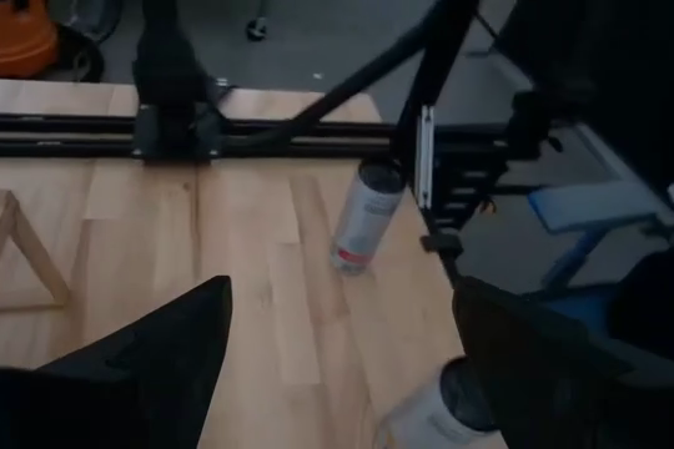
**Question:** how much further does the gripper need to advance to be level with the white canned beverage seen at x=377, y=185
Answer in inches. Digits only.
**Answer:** 12.1

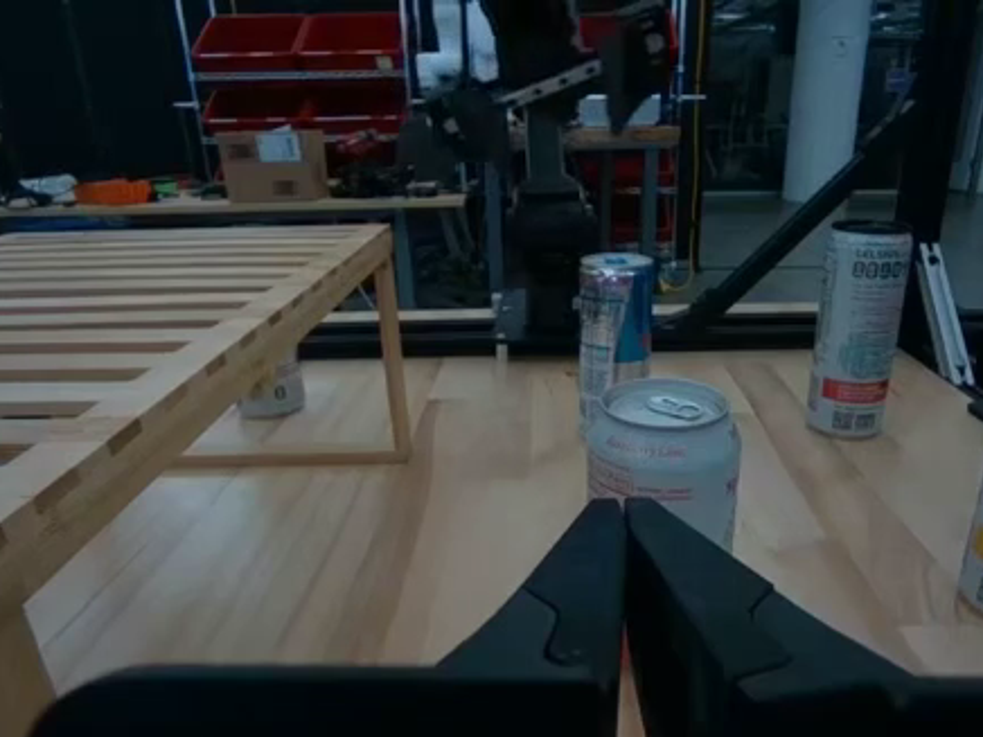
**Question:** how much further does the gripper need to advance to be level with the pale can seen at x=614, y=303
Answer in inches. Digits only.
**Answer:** 16.0

